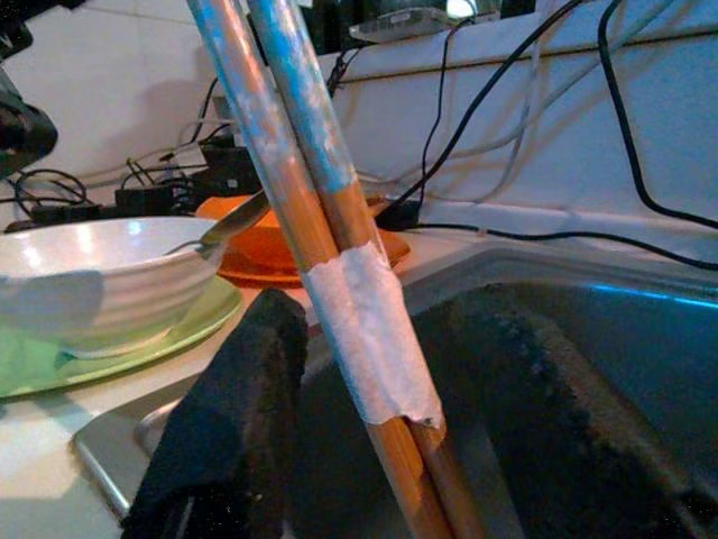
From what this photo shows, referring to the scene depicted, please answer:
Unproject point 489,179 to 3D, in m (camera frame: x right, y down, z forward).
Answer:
(0.153, -0.100, 0.529)

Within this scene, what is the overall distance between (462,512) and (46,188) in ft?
2.636

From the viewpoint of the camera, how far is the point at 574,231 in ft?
1.529

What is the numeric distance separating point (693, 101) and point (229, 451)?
1.523 ft

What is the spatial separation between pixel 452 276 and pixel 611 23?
25.7 cm

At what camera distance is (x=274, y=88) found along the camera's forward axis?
7.4 cm

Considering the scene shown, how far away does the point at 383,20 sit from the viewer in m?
0.516

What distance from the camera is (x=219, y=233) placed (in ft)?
0.834

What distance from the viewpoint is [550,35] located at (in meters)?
0.425

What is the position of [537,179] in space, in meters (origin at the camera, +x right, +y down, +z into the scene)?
(0.194, -0.093, 0.491)

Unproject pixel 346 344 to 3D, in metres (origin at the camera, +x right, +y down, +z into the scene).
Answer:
(-0.002, 0.014, 0.079)

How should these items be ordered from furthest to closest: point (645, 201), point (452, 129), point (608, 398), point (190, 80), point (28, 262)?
point (190, 80)
point (452, 129)
point (645, 201)
point (28, 262)
point (608, 398)

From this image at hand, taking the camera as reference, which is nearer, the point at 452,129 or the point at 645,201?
the point at 645,201

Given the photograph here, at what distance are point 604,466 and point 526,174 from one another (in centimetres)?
48.2

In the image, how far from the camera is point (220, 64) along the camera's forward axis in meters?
0.071

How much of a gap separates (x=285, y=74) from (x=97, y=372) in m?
0.233

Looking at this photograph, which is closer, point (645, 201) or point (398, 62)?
point (645, 201)

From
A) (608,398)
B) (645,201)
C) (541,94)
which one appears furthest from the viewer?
(541,94)

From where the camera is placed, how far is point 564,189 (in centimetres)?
47.4

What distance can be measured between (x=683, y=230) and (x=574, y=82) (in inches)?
6.70

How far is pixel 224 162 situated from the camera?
0.719 metres

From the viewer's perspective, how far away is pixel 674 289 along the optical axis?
14.03 inches

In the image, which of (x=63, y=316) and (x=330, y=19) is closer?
(x=63, y=316)
